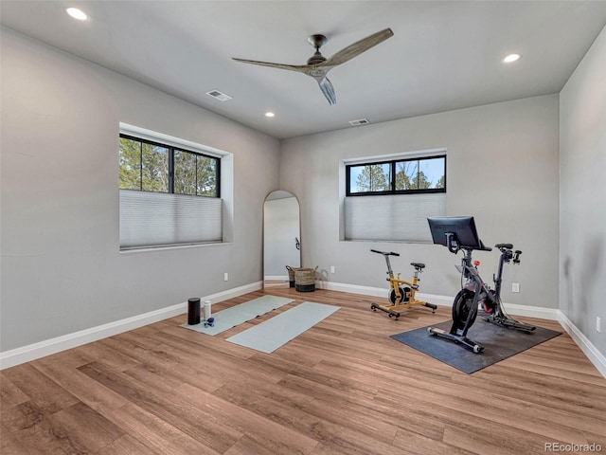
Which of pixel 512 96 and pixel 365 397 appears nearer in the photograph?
pixel 365 397

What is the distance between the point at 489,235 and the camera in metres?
4.09

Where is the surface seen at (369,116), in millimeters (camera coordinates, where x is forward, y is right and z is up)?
(4551, 1049, 1748)

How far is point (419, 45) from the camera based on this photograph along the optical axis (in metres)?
2.70

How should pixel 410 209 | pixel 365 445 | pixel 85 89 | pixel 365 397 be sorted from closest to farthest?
1. pixel 365 445
2. pixel 365 397
3. pixel 85 89
4. pixel 410 209

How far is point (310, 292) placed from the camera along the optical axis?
5156 millimetres

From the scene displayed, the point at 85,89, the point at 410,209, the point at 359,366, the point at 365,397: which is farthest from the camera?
the point at 410,209

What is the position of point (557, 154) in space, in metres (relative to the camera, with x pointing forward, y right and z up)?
(3.72, 3.27, 0.93)

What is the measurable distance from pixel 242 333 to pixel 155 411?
137 cm

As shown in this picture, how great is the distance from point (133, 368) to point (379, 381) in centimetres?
206

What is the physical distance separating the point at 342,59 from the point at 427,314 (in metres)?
3.34

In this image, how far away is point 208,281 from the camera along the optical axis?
439cm

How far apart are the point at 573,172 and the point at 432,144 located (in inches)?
69.0

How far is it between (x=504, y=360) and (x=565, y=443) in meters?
1.06

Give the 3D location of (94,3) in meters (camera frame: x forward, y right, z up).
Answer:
(2.20, -1.59, 1.70)

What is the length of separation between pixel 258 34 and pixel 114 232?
2.55 meters

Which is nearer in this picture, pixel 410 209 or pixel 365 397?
pixel 365 397

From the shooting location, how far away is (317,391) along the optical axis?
214 centimetres

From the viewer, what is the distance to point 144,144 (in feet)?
12.5

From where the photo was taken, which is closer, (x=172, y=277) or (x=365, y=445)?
(x=365, y=445)

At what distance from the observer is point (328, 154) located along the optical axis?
5379 millimetres

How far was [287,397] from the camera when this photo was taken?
207cm

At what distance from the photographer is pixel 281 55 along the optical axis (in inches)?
113
